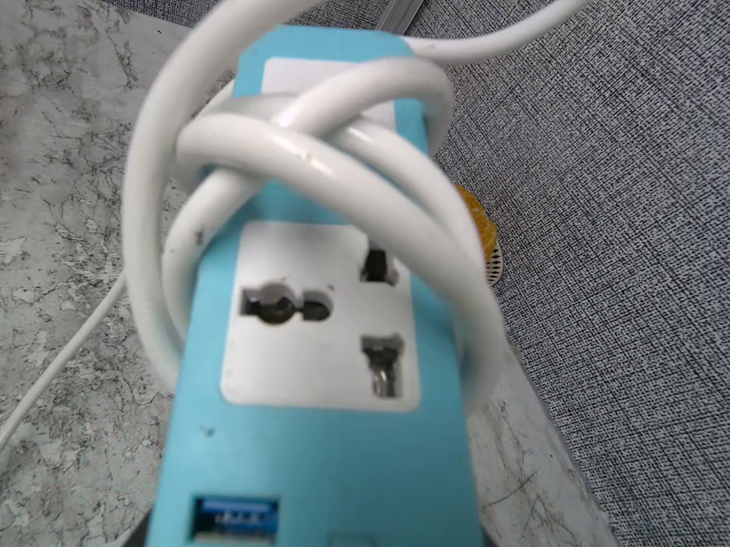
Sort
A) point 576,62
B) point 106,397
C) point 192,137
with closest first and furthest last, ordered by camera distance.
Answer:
1. point 192,137
2. point 106,397
3. point 576,62

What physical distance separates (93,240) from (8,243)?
0.06 m

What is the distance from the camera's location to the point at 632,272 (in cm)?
48.4

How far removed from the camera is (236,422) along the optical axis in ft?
0.20

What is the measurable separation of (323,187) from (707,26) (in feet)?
1.96

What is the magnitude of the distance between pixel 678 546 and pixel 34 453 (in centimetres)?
61.2

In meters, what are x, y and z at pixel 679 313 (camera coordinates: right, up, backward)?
(0.335, -0.040, -0.451)

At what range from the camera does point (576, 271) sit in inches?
20.88

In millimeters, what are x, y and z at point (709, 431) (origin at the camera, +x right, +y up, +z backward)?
(343, -149, -428)

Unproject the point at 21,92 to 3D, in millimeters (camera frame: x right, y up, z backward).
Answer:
(-378, 186, -339)

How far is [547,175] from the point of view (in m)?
0.57

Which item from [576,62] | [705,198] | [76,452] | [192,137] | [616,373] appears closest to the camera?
[192,137]

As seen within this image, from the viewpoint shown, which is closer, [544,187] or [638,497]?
[638,497]

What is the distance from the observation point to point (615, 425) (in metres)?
0.49

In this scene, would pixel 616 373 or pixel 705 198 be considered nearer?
pixel 705 198

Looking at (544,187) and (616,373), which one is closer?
(616,373)

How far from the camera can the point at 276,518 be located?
58 mm

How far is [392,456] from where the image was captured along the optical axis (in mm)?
63

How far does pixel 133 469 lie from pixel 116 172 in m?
0.28

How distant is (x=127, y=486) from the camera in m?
0.24

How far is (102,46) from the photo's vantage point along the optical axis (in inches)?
17.25

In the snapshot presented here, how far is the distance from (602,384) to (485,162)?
13.63 inches

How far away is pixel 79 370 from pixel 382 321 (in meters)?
0.30
